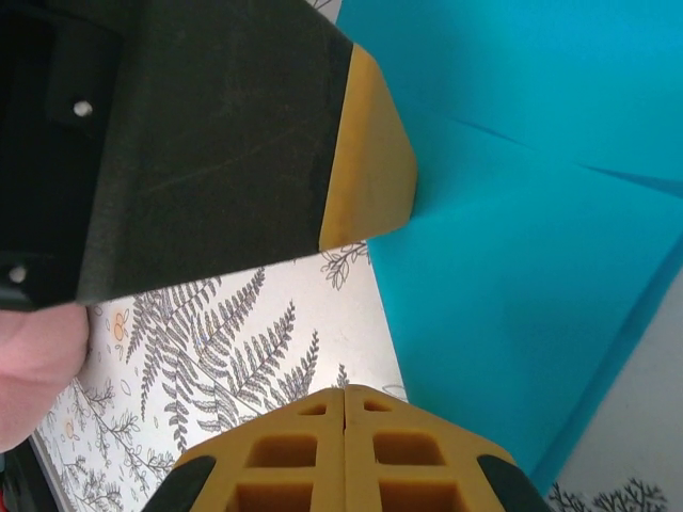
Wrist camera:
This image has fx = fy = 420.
Checking the surface at column 258, row 106 against the creased paper at pixel column 533, row 213, the one with less depth is the surface at column 258, row 106.
The vector from the surface at column 502, row 334 to the surface at column 555, row 36 has a length of 0.062 metres.
distance from the creased paper at pixel column 533, row 213 to the surface at column 258, row 106 is roughly 0.059 metres
For the surface at column 469, row 341 versus the surface at column 107, row 377, the deeper object is the surface at column 107, row 377.
As for the surface at column 502, row 334 and the surface at column 365, row 326, the farther away is the surface at column 365, row 326.
The segment joining the surface at column 469, row 341 and the surface at column 492, row 355 has a length of 0.006 metres.
The depth of the surface at column 492, row 355 is 0.093 metres.
